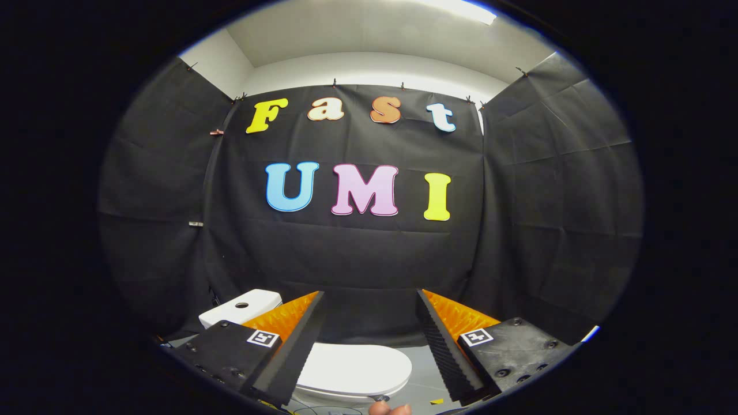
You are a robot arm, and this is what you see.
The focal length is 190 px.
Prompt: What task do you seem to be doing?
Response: Probably something with the toilet, such as handling its lid.

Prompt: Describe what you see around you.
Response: I see a white toilet below and in front of my two gripper jaws, which have orange inner parts and black-and-white square markers. Behind it, black fabric covers the walls, with colorful letters spelling "Fast UMI" on it. Some fingertips show at the bottom edge, and there is a bright light on the ceiling.

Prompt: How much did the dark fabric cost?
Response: I can't tell what the fabric cost from what I see.

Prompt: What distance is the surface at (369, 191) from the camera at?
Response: around 1004 millimetres

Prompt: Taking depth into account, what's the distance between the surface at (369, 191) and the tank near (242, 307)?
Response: around 857 millimetres

